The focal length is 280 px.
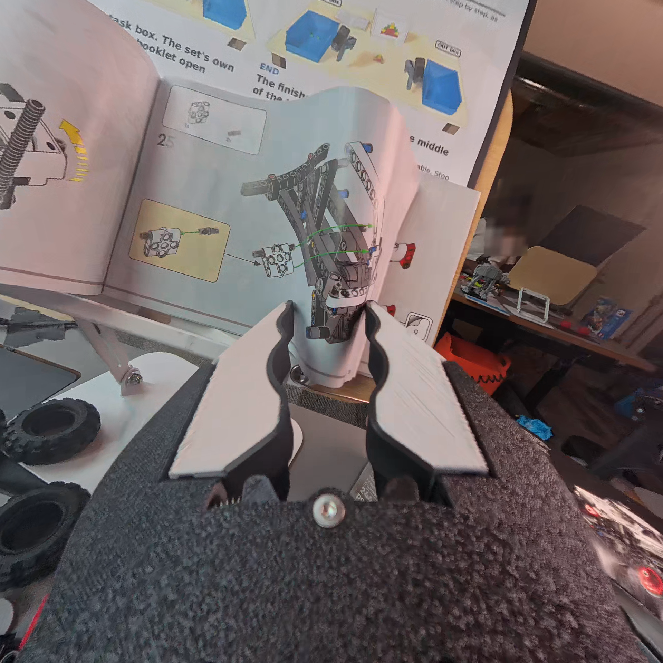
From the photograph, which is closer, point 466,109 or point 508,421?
point 508,421

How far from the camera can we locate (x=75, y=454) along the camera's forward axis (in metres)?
0.230

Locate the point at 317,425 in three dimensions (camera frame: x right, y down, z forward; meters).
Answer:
(-0.017, 0.116, 0.345)

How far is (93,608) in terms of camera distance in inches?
1.65

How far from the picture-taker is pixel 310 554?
0.152 ft

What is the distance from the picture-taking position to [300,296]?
0.505ft

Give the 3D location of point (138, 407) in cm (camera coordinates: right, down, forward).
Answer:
(-19.5, 7.7, 28.2)

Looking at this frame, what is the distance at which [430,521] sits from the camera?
50 millimetres

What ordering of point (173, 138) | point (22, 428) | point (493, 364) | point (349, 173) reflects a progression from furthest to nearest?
1. point (493, 364)
2. point (22, 428)
3. point (173, 138)
4. point (349, 173)

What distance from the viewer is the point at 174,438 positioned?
0.069 metres

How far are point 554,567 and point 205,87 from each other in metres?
0.234

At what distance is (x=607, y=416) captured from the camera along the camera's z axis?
225.9cm

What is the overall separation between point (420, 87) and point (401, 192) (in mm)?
69

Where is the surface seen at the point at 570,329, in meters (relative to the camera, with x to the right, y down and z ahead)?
(1.311, -0.009, 1.527)

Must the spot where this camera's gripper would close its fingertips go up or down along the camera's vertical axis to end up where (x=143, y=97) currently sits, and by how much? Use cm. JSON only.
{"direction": "up", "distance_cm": 11.1}

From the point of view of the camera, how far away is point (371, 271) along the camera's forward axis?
0.129 metres

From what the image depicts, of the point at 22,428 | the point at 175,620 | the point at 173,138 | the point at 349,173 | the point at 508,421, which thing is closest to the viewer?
the point at 175,620

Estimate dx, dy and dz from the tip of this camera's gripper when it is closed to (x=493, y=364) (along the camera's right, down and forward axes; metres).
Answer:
(1.049, 0.231, 1.651)

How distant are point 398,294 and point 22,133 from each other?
19.1cm

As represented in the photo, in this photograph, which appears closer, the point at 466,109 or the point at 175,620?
the point at 175,620

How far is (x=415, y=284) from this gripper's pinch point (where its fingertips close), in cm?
5.5

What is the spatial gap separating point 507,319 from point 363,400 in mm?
1618

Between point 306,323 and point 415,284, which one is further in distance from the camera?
point 415,284

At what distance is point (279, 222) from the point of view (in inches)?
6.33

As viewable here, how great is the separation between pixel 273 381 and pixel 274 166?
0.435ft

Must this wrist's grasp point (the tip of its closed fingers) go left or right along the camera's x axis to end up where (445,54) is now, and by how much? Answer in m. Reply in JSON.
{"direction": "right", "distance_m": 0.067}

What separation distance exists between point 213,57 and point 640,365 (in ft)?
6.748
